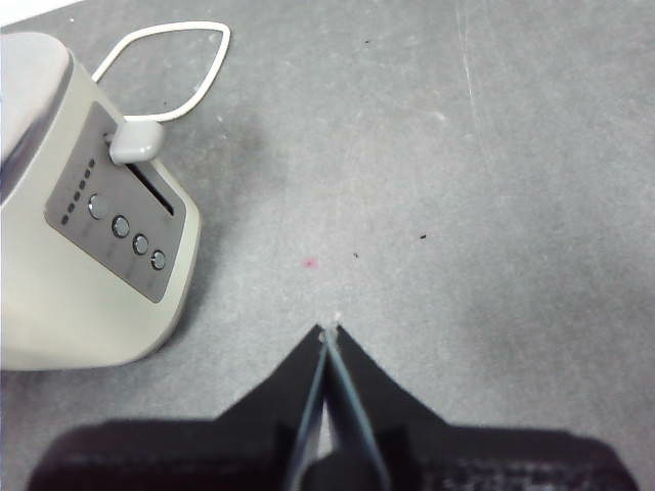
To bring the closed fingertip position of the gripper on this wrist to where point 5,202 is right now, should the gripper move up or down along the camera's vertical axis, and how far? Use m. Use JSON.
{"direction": "up", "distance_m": 0.045}

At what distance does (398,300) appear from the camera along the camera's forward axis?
0.323 m

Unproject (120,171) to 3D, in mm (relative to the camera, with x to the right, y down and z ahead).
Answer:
(-128, -43, 276)

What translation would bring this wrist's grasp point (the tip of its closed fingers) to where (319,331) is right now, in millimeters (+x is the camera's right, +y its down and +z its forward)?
(-4, -1, -5)

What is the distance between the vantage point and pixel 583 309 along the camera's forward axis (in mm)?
293

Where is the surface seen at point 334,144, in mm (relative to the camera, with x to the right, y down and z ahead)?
(-1, -89, 412)

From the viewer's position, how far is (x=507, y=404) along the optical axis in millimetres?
275

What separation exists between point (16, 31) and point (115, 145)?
1.869ft

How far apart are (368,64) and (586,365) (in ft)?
1.076

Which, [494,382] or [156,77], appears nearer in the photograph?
[494,382]

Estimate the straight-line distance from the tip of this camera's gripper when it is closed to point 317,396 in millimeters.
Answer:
32

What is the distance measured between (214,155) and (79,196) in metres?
0.203

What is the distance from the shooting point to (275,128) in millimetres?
440

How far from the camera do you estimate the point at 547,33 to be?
42.2 cm

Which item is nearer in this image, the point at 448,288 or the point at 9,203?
the point at 9,203

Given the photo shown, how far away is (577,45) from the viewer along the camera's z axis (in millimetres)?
405

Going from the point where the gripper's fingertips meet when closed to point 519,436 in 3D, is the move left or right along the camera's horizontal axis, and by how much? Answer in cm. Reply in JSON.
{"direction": "right", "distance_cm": 2.3}

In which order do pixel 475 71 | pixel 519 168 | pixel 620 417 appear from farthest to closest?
pixel 475 71, pixel 519 168, pixel 620 417

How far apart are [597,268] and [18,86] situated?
0.355 meters

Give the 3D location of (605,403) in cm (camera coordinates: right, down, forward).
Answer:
(15.4, 9.1, 26.4)

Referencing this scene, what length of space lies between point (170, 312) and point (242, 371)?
0.065 m

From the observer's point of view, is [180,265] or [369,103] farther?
[369,103]

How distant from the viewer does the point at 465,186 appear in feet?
1.176

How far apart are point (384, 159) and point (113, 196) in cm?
21.4

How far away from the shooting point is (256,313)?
0.343 meters

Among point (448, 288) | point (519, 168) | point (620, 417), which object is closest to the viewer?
point (620, 417)

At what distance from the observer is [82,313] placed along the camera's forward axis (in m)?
0.264
